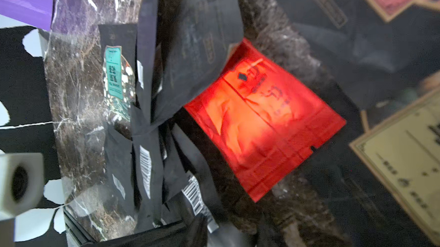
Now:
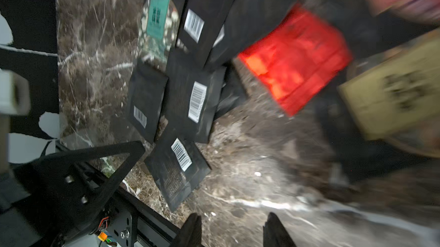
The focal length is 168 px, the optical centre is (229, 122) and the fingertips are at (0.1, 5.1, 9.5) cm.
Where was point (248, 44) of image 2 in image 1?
[193, 98]
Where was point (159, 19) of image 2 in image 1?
[115, 77]
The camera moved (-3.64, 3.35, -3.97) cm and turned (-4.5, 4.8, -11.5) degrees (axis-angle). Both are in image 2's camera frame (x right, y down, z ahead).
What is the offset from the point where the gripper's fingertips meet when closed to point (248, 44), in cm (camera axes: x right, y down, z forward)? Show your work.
In image 1: (193, 98)
Lens distortion: small
Without the rotation = (193, 98) rotated by (4.5, -4.8, 11.5) degrees = (184, 75)
Shift in x = 184 - 248 = -64 px
Pixels from centre = 184 - 229 = -45 px
Depth = (focal length * move right - pixels from centre * move ahead) / shift = (168 * (-3.64) - (-45) * (-3.97)) / (-64) = (-611.52 - 178.65) / (-64) = -790.17 / (-64) = 12.3 cm
Right of the camera ~ 1.4 cm
Down from the camera ~ -5.4 cm
Offset = (right, down, depth) - fingertips = (1.4, -5.4, 12.3) - (0.1, 5.1, 9.5) = (1.3, -10.5, 2.8) cm
Between the fingers? no
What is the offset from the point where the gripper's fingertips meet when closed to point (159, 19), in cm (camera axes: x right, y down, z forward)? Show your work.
In image 1: (115, 77)
Lens distortion: small
Without the rotation = (115, 77) rotated by (4.5, -4.8, 11.5) degrees = (103, 34)
Shift in x = 103 - 159 = -56 px
Pixels from centre = 103 - 229 = -126 px
Depth = (focal length * move right - pixels from centre * move ahead) / shift = (168 * (-3.64) - (-126) * (-3.97)) / (-56) = (-611.52 - 500.22) / (-56) = -1111.74 / (-56) = 19.9 cm
Right of the camera ~ -8.4 cm
Down from the camera ~ -11.5 cm
Offset = (right, down, depth) - fingertips = (-8.4, -11.5, 19.9) - (0.1, 5.1, 9.5) = (-8.5, -16.6, 10.4) cm
Between the fingers? no
